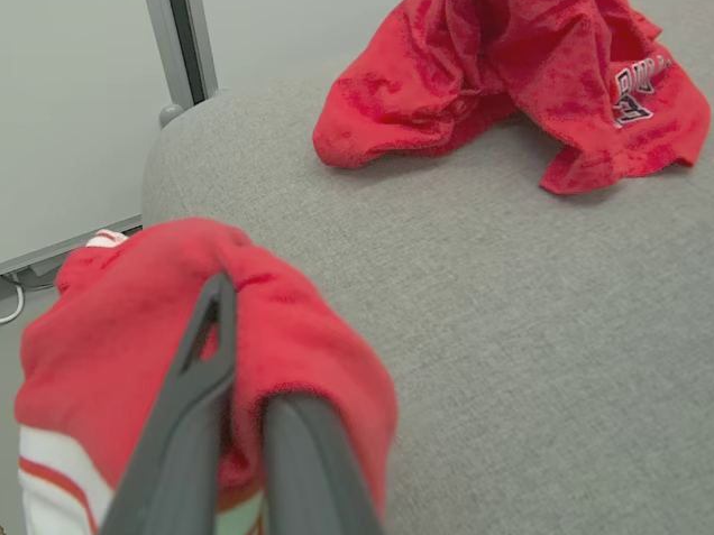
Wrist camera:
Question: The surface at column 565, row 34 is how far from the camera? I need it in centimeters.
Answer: 29.7 centimeters

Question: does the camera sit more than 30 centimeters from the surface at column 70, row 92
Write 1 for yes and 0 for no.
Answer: 1

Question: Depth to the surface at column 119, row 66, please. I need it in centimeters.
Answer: 68.9 centimeters

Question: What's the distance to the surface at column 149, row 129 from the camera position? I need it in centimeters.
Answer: 76.0 centimeters

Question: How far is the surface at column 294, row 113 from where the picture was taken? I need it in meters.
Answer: 0.431 meters

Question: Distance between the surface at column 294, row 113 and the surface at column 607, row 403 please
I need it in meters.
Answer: 0.301 meters

